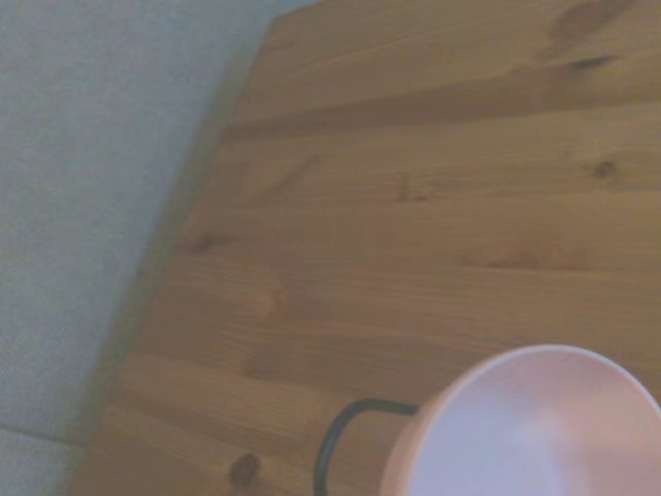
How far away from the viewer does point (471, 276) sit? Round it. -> 15in.
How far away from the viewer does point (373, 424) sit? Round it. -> 15in.
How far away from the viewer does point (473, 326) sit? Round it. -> 14in.
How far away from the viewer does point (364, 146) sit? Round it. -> 19in.
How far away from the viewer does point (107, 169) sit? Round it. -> 25in.
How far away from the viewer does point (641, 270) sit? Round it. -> 12in.
